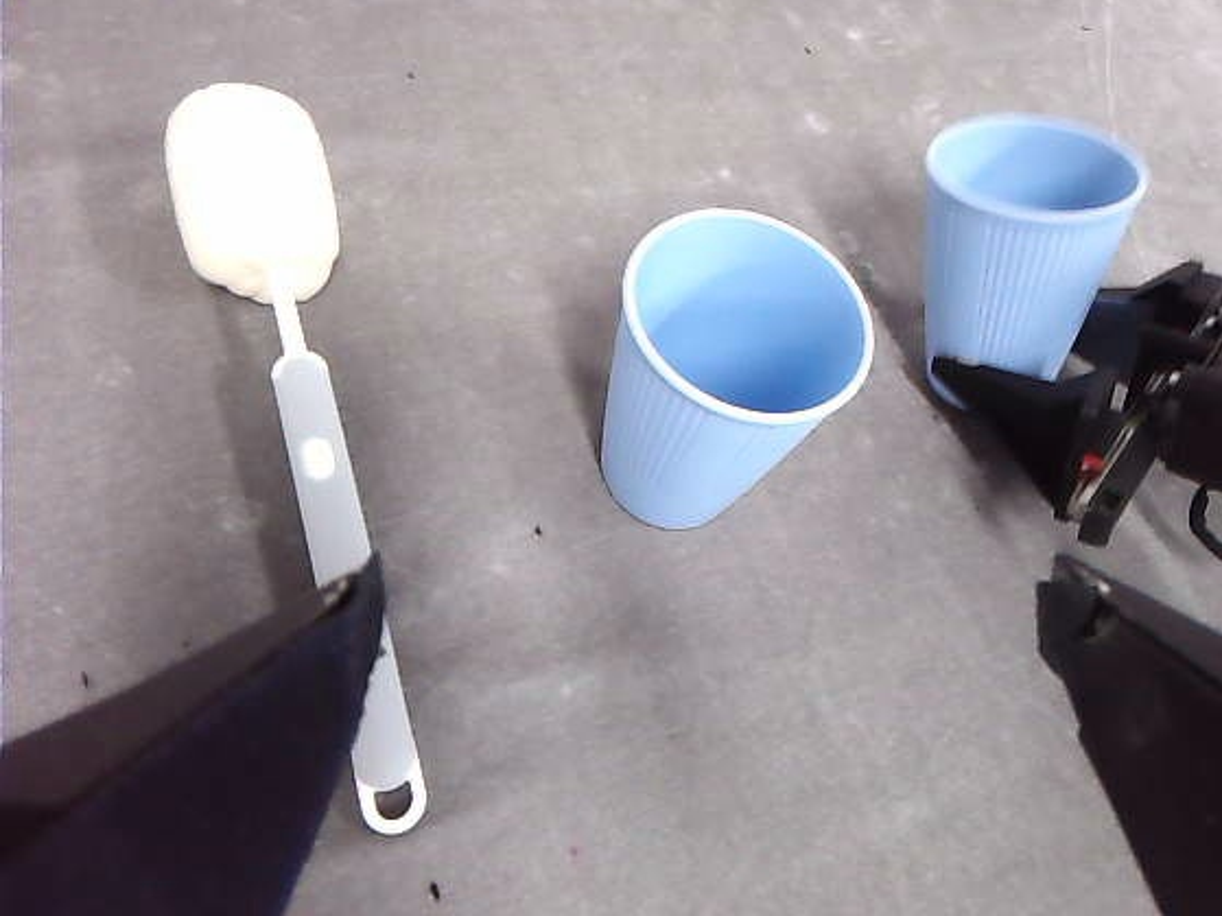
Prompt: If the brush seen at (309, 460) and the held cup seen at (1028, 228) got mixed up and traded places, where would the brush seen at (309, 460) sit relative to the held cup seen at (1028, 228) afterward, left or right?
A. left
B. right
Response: B. right

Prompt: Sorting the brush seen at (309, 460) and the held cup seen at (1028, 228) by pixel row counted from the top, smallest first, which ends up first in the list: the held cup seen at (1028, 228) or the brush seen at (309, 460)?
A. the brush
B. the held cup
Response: B. the held cup

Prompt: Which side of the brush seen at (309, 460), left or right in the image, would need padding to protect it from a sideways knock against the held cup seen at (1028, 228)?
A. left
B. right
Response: B. right

